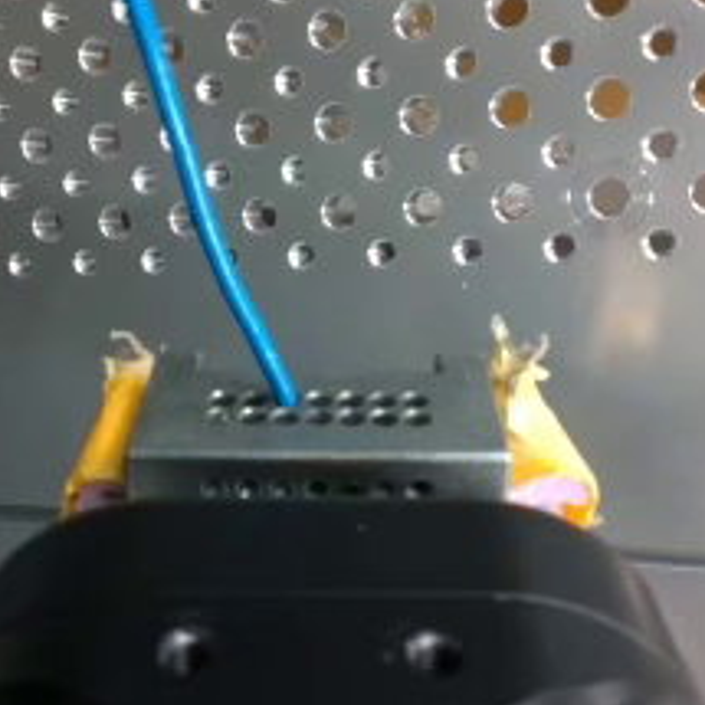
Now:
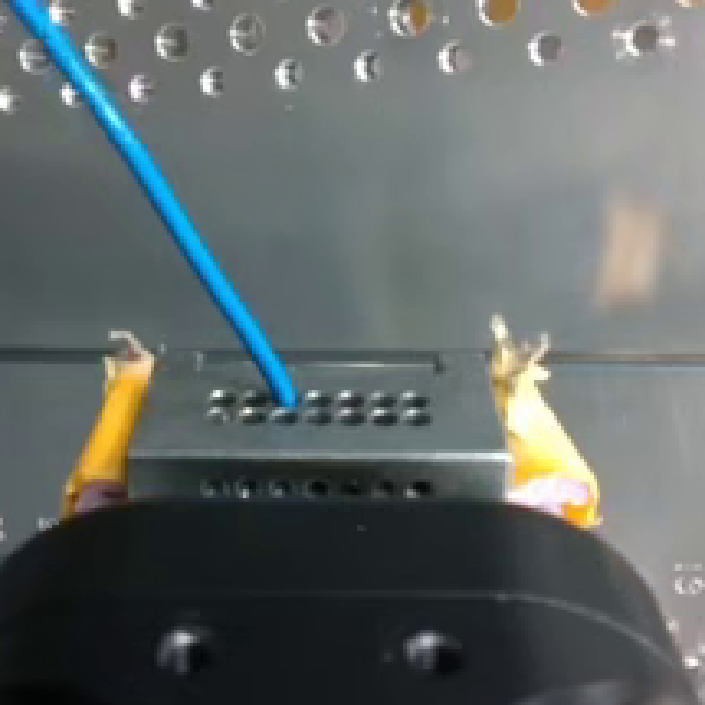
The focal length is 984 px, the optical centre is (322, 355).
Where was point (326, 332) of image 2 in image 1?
hidden
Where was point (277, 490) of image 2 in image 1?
on the gripper
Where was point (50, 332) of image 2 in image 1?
hidden
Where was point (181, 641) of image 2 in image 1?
on the gripper
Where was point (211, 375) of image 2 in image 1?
on the gripper
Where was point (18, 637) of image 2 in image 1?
on the gripper
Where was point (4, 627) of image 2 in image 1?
on the gripper
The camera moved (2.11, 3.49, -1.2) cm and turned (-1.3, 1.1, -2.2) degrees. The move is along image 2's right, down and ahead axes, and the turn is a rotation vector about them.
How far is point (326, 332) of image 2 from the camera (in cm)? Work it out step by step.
Same point in image 1: hidden, so can't triangulate
Depth by eye ≈ 25.0 cm
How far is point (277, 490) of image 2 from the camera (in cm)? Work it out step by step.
Same point in image 1: it moves with the camera, so can't triangulate
Depth by eye ≈ 10.8 cm
